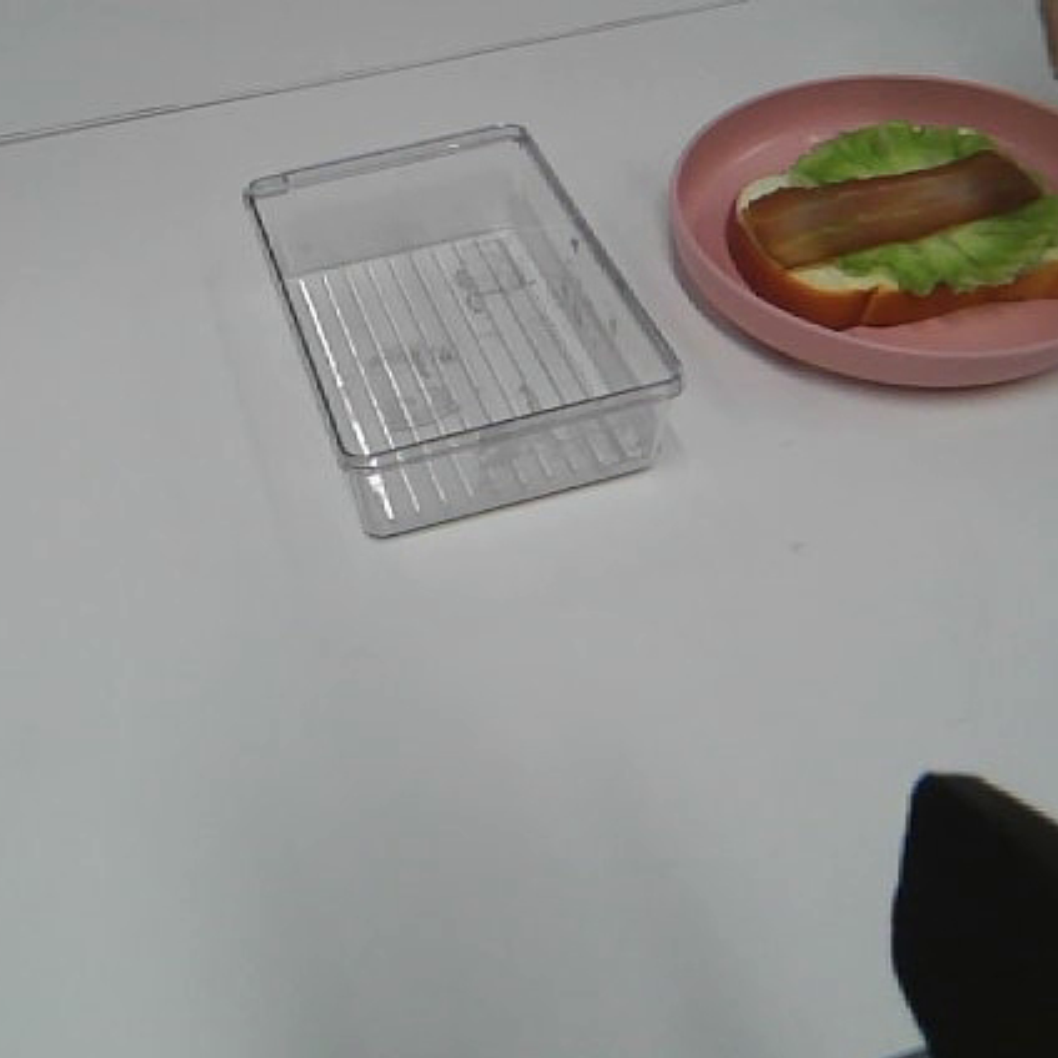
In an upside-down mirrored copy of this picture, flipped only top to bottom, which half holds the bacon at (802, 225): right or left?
Right
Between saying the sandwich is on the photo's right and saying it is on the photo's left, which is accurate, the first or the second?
The first
